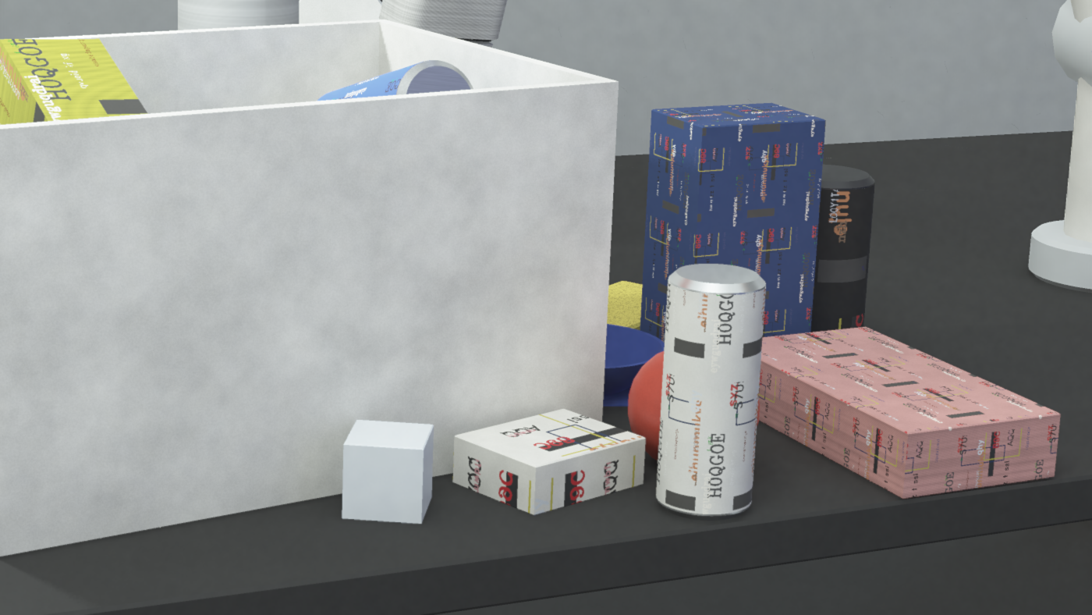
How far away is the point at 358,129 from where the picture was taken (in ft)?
4.115

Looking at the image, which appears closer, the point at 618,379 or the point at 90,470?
the point at 90,470

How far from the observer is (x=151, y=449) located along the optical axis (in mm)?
1227

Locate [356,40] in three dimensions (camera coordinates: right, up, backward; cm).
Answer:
(-12.4, 17.5, -153.3)

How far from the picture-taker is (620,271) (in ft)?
5.988

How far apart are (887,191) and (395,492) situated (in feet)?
3.304

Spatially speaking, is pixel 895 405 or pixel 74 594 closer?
pixel 74 594

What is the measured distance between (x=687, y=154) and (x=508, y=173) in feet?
0.690

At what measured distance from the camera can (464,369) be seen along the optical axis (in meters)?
1.332

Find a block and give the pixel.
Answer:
(388, 471)

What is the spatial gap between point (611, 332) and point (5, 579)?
1.695ft

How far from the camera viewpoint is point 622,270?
6.004 feet

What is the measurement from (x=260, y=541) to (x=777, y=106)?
51.5 centimetres

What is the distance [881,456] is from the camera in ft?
4.418

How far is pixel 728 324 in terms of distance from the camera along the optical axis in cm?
125.6

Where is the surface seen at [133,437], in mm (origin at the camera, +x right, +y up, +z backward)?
(-214, -68, -1219)

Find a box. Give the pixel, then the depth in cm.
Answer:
(548, 460), 128.5 cm

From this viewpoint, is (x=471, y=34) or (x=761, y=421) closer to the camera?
(x=761, y=421)

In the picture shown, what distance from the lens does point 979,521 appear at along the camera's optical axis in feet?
4.463
